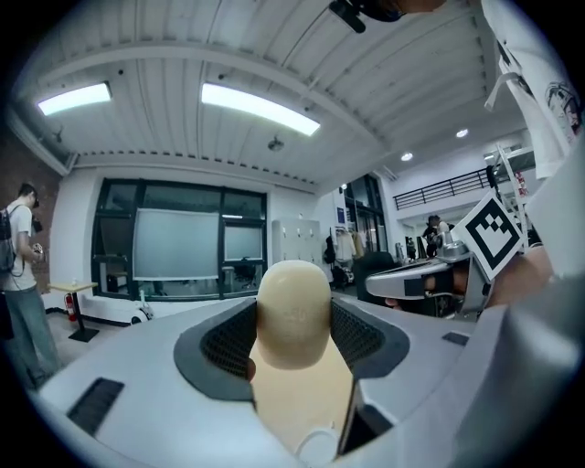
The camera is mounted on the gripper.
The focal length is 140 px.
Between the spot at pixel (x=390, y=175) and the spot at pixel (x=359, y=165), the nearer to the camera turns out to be the spot at pixel (x=359, y=165).
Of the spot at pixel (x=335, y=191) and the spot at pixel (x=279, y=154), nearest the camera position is the spot at pixel (x=279, y=154).
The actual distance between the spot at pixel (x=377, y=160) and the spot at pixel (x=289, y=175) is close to 1.77 m.
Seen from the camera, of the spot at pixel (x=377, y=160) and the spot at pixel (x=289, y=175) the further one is the spot at pixel (x=289, y=175).
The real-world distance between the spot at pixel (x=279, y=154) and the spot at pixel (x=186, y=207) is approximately 1.95 m.
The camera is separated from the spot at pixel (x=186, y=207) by 2.17 m.
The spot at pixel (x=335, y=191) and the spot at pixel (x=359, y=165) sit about 1.55 m from each other.
